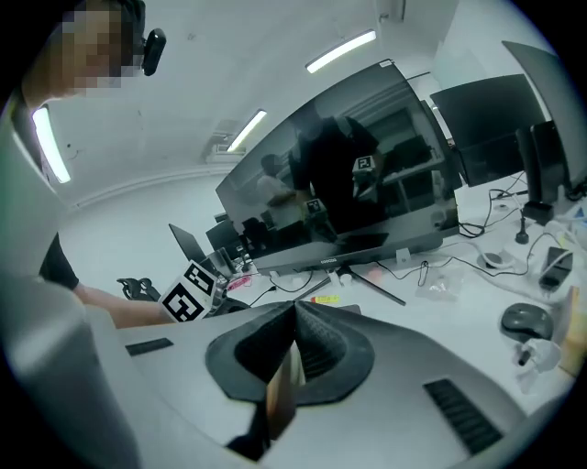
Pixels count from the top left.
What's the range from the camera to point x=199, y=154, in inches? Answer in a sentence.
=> Along the camera's viewing axis, point x=199, y=154 is 112.4in out.
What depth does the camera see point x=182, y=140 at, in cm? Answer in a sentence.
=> Point x=182, y=140 appears at a camera distance of 214.5cm.
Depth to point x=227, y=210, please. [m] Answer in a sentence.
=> Seen from the camera, point x=227, y=210 lies at a depth of 0.480m.
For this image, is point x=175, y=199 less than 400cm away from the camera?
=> Yes
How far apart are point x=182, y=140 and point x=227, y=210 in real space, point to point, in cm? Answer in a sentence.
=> The distance of point x=182, y=140 from point x=227, y=210 is about 332.4cm.
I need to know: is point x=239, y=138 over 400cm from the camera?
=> No
